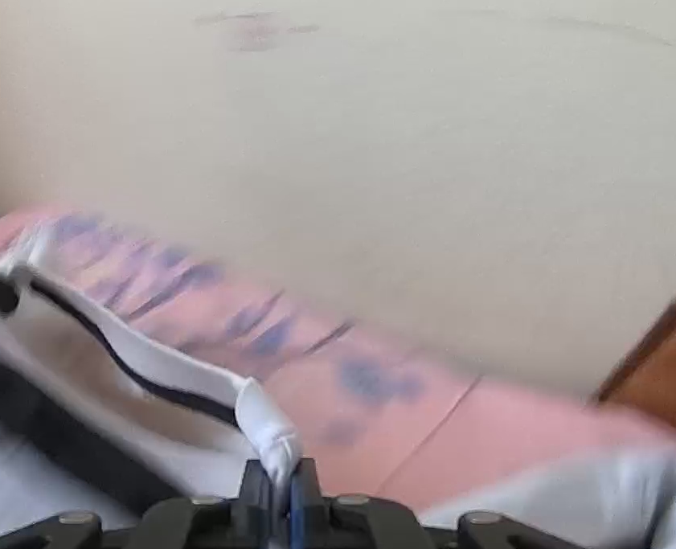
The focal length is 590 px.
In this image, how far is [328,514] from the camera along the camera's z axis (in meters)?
0.096

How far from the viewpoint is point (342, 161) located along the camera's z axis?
1.290ft

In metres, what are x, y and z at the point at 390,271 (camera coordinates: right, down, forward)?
(0.036, -0.002, 0.413)

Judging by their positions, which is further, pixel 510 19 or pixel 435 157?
pixel 435 157

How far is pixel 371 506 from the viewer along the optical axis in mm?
95

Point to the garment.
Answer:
(264, 424)

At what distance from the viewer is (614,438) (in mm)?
302

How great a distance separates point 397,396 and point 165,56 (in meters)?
0.312

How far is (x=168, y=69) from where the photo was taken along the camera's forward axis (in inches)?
17.49

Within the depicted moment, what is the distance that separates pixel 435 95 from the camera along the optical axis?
0.333 metres

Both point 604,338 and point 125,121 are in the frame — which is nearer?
point 604,338

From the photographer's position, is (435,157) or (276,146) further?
(276,146)

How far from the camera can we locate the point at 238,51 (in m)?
0.397

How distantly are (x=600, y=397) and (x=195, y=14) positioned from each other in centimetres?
38.0

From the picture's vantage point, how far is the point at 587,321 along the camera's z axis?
33.9cm

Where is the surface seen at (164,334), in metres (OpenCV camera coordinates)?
(-0.126, 0.043, 0.422)

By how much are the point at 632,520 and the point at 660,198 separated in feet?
0.536

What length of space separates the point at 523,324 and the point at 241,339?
0.193m
